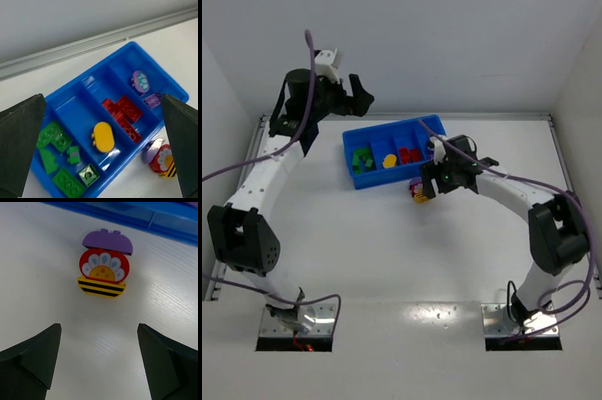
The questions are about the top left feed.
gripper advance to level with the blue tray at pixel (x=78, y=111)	16.1 cm
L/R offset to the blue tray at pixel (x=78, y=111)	6.9 cm left
